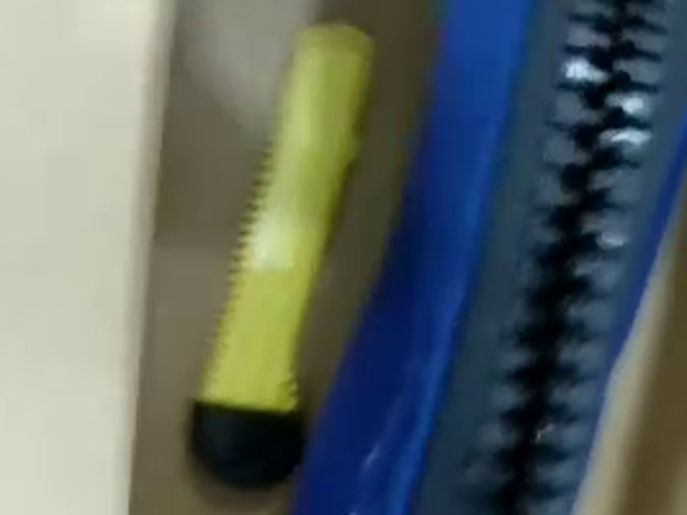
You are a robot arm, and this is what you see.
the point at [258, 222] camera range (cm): 27.8
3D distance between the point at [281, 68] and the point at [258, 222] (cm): 4.7
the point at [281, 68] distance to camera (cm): 27.9
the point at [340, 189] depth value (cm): 28.2
